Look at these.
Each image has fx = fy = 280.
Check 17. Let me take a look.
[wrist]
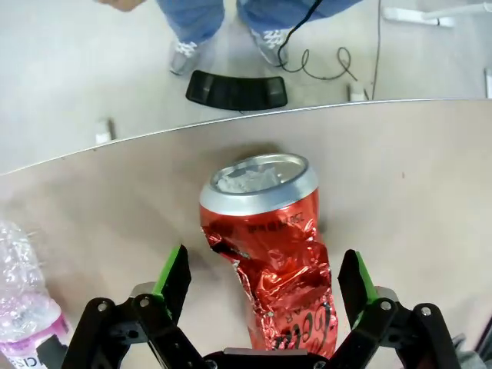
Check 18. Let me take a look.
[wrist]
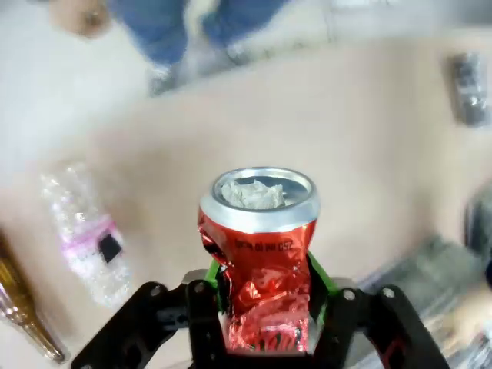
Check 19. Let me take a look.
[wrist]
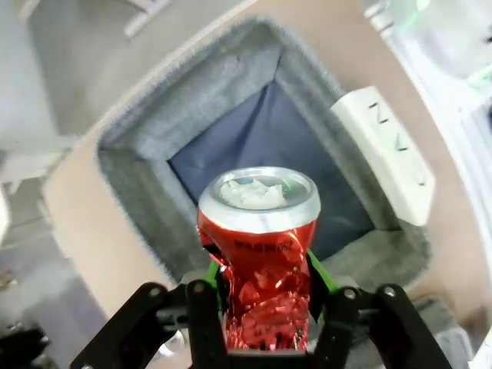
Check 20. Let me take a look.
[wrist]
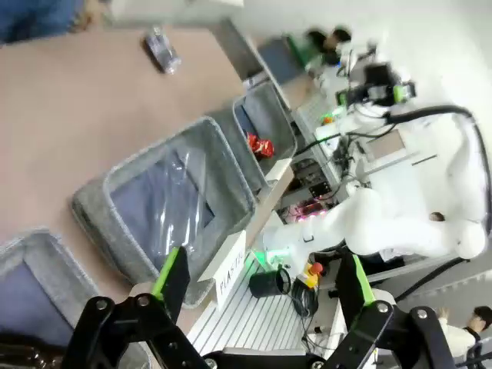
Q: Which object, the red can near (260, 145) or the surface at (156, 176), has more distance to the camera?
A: The red can near (260, 145)
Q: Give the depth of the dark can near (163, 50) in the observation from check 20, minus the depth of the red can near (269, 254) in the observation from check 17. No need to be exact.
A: 47 cm
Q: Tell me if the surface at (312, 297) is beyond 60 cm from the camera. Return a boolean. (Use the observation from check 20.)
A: True
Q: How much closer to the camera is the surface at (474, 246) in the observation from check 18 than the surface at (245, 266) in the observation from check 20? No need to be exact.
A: 45 cm
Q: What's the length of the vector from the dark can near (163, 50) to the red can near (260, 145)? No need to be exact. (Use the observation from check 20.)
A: 36 cm
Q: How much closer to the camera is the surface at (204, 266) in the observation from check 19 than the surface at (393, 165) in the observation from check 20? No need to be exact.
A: 147 cm
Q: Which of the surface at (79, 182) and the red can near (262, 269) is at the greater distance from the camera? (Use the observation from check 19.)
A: The surface at (79, 182)
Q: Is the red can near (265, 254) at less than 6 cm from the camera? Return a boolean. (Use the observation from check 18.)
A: False
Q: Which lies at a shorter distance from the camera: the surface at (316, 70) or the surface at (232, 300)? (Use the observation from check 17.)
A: The surface at (232, 300)
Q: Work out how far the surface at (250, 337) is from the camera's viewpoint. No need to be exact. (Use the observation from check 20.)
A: 73 cm
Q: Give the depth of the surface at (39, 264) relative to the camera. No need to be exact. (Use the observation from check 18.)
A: 25 cm
